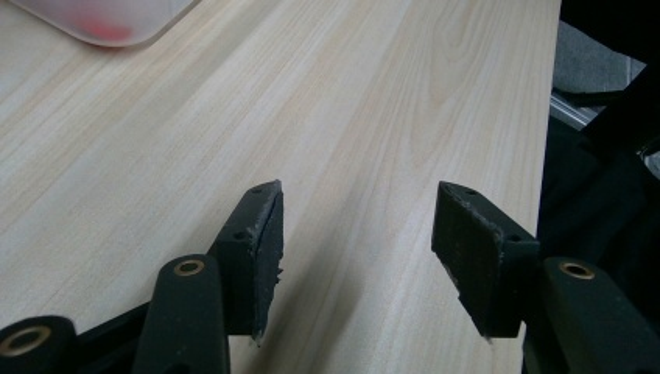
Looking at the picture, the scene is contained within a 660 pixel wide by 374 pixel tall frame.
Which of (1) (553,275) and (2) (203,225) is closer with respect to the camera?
(1) (553,275)

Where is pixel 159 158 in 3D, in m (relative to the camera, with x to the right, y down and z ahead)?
(-0.067, -0.011, 0.131)

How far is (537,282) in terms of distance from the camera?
65mm

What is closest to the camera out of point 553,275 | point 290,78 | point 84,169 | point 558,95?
point 553,275

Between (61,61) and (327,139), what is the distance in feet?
0.37

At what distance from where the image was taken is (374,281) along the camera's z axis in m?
0.13

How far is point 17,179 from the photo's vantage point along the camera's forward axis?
115 mm

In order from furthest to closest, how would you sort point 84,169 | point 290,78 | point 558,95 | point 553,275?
point 558,95
point 290,78
point 84,169
point 553,275

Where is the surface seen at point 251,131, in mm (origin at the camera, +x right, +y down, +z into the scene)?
(-34, -24, 146)

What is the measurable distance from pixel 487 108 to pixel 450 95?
0.078 feet

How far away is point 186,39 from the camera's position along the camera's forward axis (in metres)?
0.16

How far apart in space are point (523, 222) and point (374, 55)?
0.12m

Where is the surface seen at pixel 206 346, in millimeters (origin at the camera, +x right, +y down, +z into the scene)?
(-18, 23, 49)

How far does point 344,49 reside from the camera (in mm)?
181

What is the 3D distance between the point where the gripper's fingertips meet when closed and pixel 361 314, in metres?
0.04

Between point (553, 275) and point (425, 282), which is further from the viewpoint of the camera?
point (425, 282)

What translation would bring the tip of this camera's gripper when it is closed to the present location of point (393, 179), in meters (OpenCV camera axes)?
(0.019, -0.011, 0.042)

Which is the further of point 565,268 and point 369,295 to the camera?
point 369,295

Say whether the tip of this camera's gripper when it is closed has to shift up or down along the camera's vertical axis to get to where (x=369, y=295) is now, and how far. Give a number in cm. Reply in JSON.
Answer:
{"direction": "down", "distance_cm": 3.4}

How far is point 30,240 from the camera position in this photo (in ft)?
0.36

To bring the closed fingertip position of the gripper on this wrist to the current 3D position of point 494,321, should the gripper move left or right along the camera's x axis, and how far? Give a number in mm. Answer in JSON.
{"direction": "right", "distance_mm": 25}

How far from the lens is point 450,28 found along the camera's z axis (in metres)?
0.21

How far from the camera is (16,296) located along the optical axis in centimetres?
10.3

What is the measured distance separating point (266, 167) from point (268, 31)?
77mm

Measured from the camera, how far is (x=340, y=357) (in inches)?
4.70

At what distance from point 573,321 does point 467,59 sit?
189 millimetres
